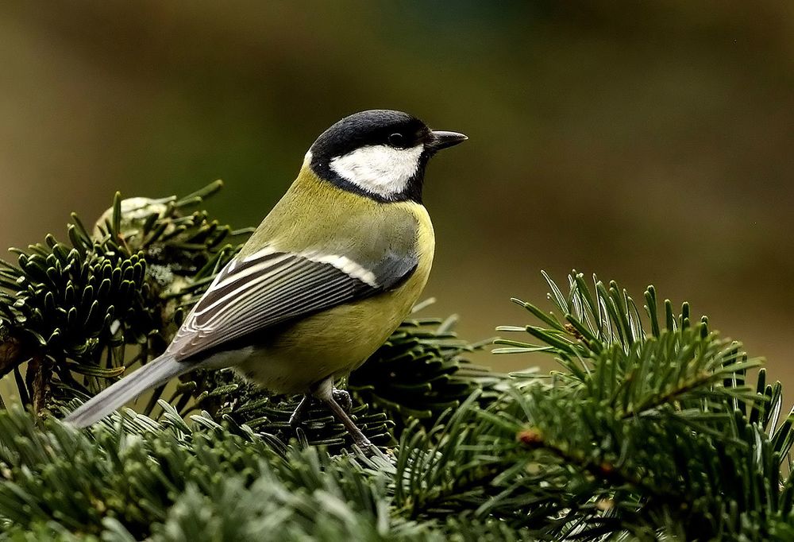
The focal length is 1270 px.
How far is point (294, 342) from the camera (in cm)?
32.8
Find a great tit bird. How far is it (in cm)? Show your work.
Pixel: (314, 272)
Edges: (88, 424), (447, 132)
Span in the image = sqrt((447 - 88)^2 + (424 - 132)^2) = 463 px
Real span ≈ 12.5 cm
Depth = focal length * real span / span in the image = 1270 * 12.5 / 463 = 34.3 cm
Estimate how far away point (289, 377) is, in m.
0.320
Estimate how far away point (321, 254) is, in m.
0.349
